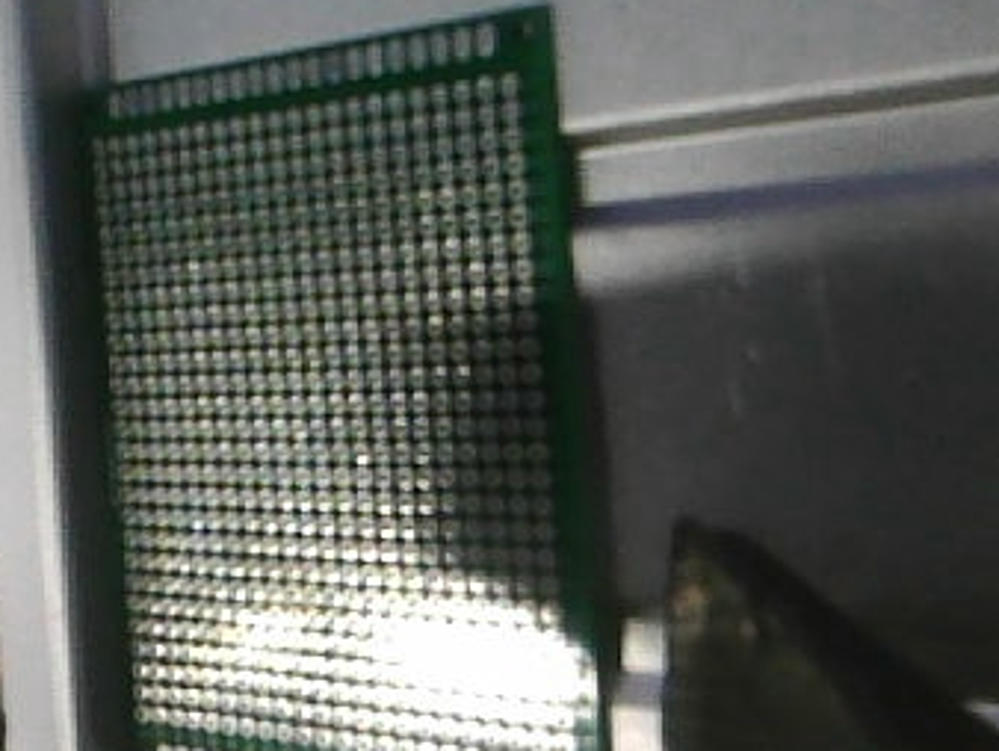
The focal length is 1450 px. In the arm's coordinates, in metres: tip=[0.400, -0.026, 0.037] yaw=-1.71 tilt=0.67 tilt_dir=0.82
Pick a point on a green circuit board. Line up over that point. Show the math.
Green circuit board: pixel (347, 427)
Spot straight below the gripper: (509, 584)
Error right in the image ≈ -0.018 m
Error up in the image ≈ 0.015 m
Image right, in the arm's axes = (cos(yaw), sin(yaw)) = (cos(-1.71), sin(-1.71)) = (-0.139, -0.990)
Image up, in the arm's axes = (-sin(yaw), cos(yaw)) = (0.990, -0.139)
Move = error right * image right + error up * image up = -0.018 * (-0.139, -0.990) + 0.015 * (0.990, -0.139) = (0.017, 0.016) m
Goal = tip + move = (0.400, -0.026) + (0.017, 0.016) = (0.417, -0.010) m
Length of the move = sqrt(0.017^2 + 0.016^2) = 0.023 m
Lined up before the move (within 0.02 m)? 0.023 >= 0.02, so no
